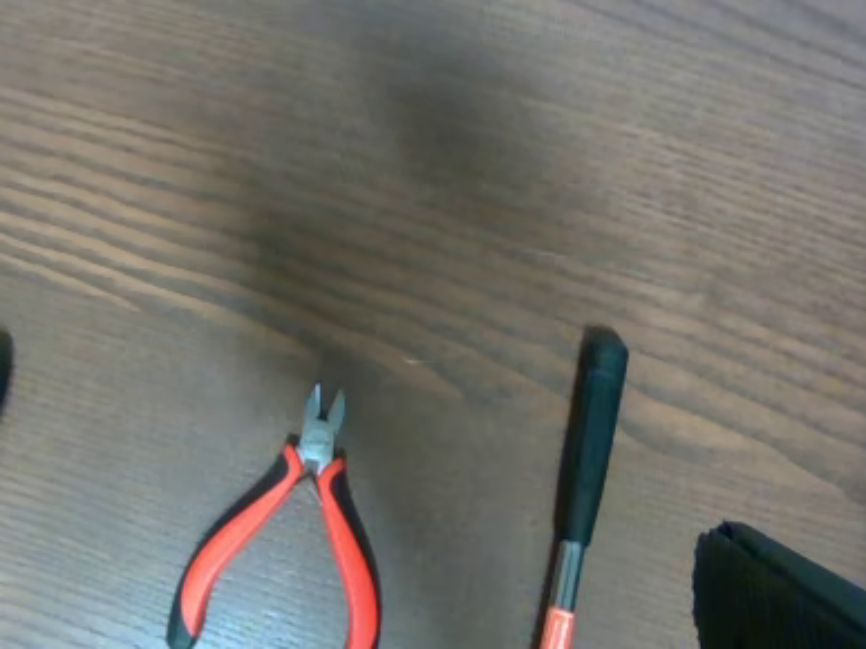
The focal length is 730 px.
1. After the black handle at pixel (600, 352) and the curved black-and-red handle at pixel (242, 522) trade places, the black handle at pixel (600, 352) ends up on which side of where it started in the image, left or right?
Left.
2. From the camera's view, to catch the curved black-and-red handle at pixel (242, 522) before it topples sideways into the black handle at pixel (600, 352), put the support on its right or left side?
Right.
